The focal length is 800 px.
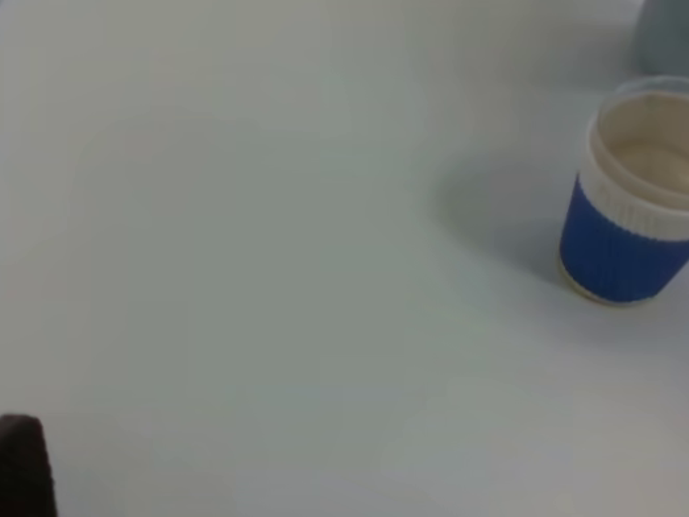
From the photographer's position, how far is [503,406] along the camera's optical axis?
1.067ft

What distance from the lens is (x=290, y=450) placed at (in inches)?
12.11

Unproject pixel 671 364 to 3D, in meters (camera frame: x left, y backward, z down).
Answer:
(-0.138, -0.343, 0.045)

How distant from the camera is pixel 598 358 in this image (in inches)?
13.49

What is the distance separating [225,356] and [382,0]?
27.1cm

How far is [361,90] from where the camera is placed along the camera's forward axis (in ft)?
1.47

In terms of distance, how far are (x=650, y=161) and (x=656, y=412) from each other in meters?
0.10

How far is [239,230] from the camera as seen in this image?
0.38m

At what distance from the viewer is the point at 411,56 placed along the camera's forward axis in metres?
0.47

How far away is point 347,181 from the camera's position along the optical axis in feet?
1.32

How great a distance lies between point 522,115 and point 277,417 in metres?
0.22

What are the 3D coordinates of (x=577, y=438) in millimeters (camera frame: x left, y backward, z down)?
(-92, -318, 71)

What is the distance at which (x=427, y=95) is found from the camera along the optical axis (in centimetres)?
44.6

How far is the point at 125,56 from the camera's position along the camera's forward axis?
1.495ft

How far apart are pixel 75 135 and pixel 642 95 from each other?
10.69 inches

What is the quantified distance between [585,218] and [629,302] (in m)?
0.05

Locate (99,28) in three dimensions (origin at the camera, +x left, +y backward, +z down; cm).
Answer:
(14.3, -47.1, -13.4)

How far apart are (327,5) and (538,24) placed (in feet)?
0.42
